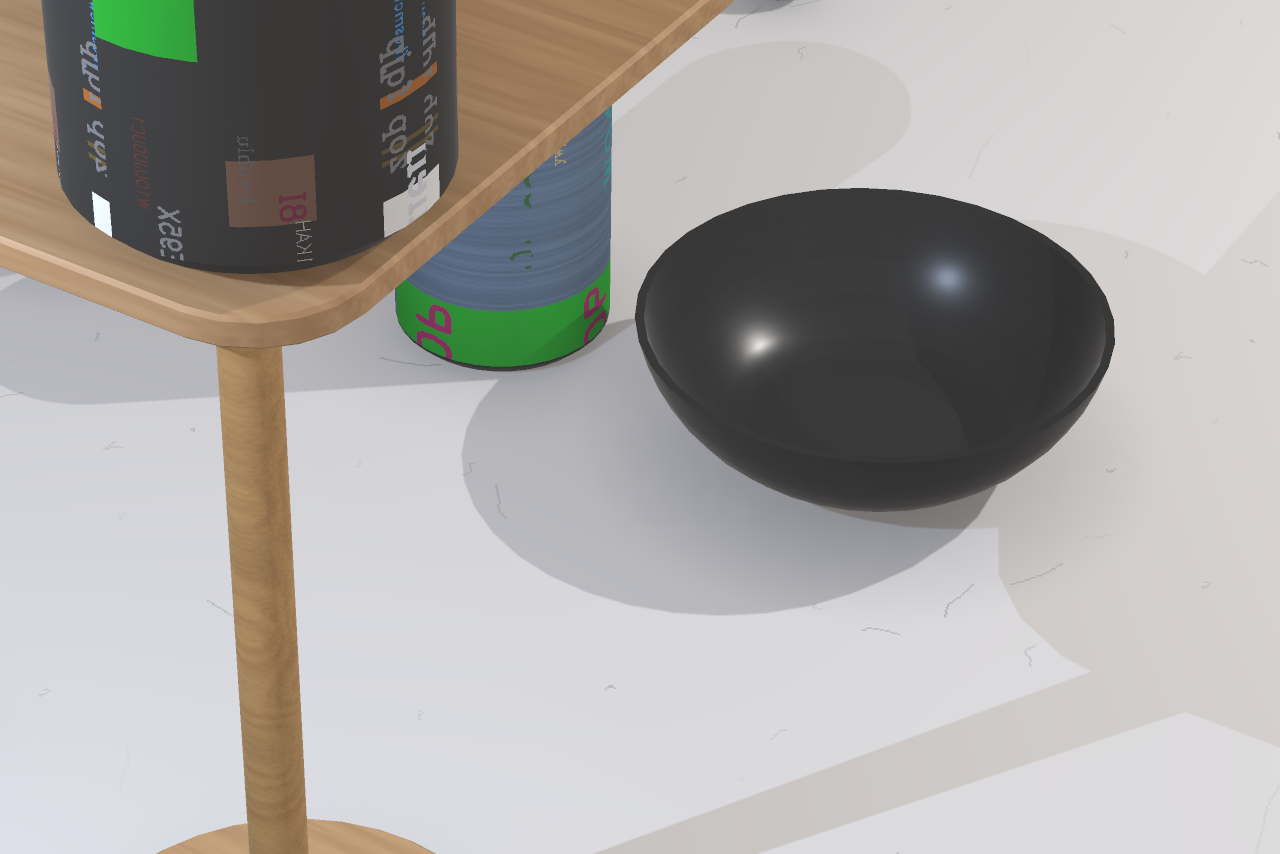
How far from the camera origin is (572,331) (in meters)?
1.272

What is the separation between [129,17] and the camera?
0.731 meters

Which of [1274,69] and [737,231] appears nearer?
[737,231]

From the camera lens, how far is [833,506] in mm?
1193

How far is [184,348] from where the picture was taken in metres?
1.284

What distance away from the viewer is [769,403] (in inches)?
49.41

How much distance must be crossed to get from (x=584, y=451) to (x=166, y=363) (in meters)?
0.150

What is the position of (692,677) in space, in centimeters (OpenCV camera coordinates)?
(1.6, 7.7, 114.8)

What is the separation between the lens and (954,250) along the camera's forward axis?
1277 millimetres

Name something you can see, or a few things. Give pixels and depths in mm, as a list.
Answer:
- bowl (873, 344): 1278 mm

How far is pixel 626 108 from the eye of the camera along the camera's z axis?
141.2cm

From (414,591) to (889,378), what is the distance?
191 millimetres

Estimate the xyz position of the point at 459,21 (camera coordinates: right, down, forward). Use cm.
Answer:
(-4.1, -9.2, 85.1)

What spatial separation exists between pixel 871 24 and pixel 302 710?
45.3 centimetres

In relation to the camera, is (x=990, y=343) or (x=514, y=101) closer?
(x=514, y=101)

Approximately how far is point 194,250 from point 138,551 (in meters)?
0.446

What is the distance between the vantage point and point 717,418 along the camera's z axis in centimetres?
117.3

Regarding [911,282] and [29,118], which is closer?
[29,118]
